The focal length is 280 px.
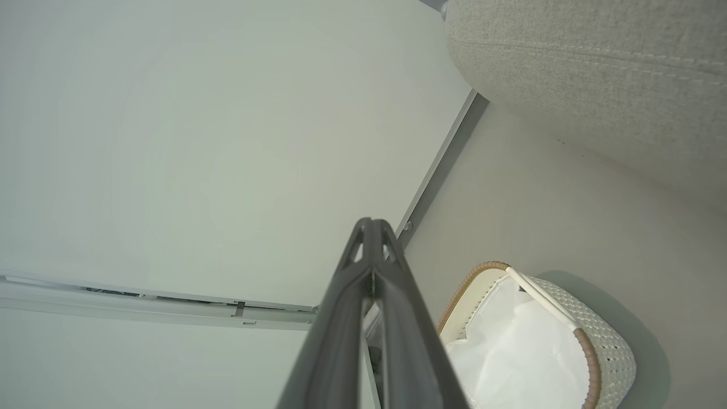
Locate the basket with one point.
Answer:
(596, 335)

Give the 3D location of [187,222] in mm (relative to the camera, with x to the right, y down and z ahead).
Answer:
(-462, 52, 731)

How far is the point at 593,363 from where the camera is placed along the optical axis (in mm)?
270

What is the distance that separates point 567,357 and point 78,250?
1.091 meters

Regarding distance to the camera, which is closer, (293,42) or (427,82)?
(293,42)

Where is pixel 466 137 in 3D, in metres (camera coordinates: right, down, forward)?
(0.288, -0.182, 0.774)

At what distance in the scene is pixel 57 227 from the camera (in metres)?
0.661

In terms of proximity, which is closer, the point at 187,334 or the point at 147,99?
the point at 147,99

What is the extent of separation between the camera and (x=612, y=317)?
15.02 inches

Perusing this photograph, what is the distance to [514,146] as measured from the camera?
2.020 feet

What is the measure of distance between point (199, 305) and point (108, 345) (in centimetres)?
22.4

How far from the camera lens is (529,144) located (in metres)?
0.583

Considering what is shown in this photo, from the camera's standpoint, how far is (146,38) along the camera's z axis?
1.682ft

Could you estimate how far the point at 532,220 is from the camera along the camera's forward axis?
1.758 ft

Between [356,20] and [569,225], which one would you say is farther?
[356,20]

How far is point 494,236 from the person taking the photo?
0.615 meters

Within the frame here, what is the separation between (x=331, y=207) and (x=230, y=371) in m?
0.488

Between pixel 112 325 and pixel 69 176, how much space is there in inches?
14.74
